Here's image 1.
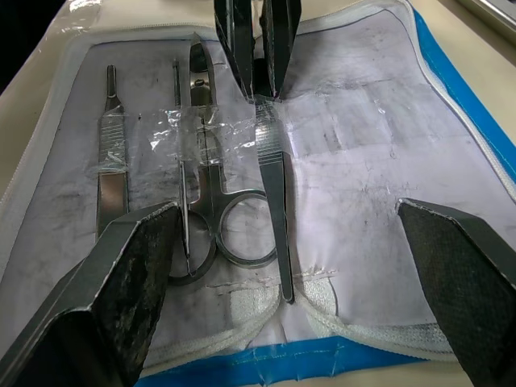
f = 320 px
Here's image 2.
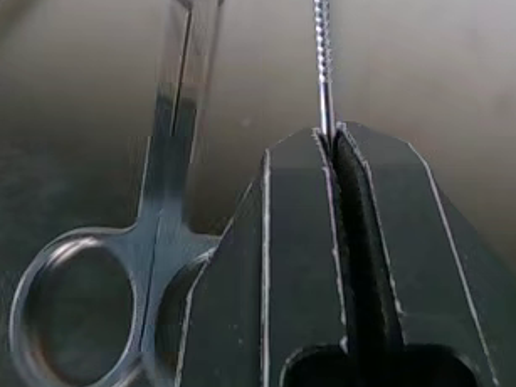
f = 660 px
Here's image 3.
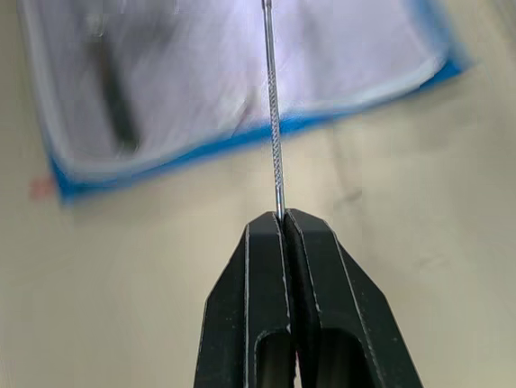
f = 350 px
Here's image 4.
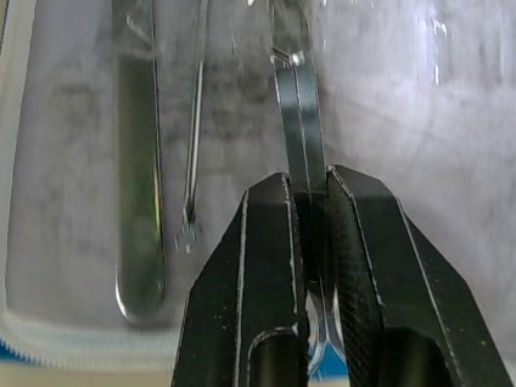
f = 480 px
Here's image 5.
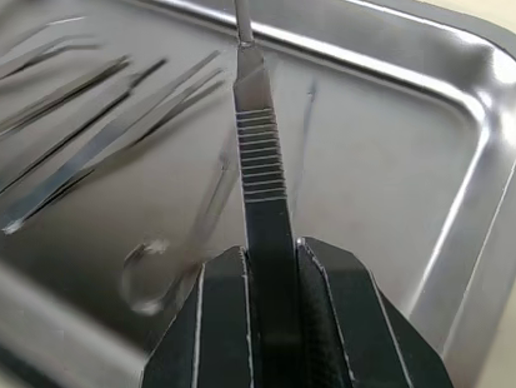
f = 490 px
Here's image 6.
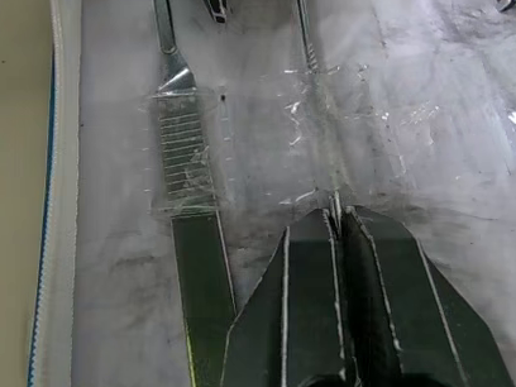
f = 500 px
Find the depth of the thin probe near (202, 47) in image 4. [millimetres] 109
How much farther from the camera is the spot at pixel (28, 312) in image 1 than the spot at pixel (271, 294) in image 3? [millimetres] 22
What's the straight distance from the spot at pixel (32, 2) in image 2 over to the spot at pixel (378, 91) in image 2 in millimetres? 72
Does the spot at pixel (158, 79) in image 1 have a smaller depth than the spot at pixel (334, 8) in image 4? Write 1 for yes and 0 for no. 0
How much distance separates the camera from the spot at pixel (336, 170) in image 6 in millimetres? 106
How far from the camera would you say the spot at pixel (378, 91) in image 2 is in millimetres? 113
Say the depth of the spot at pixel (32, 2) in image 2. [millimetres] 130
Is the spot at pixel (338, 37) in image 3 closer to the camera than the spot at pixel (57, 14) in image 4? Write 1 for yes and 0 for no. 0
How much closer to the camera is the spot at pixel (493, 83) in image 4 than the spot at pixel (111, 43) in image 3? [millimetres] 39
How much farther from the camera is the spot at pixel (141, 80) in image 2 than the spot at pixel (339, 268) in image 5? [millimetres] 40
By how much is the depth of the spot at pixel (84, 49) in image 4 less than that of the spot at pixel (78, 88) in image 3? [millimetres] 38
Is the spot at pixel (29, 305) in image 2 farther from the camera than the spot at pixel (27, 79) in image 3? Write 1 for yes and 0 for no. 0
